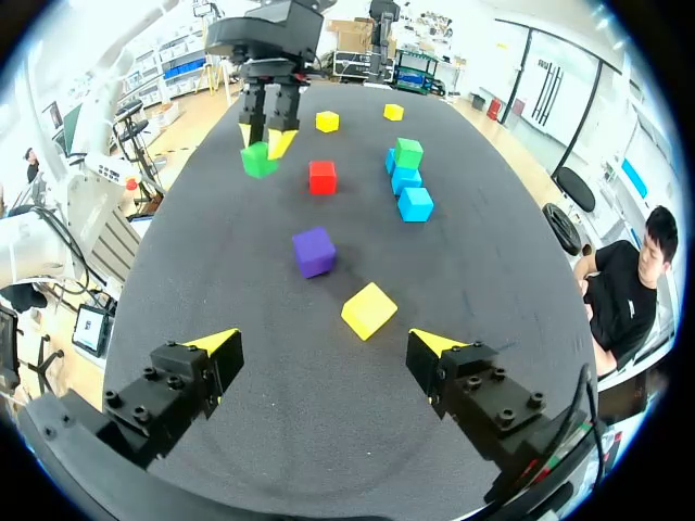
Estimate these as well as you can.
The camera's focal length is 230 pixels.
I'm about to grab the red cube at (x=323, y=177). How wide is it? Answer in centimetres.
3.1 cm
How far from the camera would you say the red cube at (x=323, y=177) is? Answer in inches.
10.0 in
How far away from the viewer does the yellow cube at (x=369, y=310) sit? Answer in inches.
6.4 in
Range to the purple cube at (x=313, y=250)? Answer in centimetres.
19.2 cm
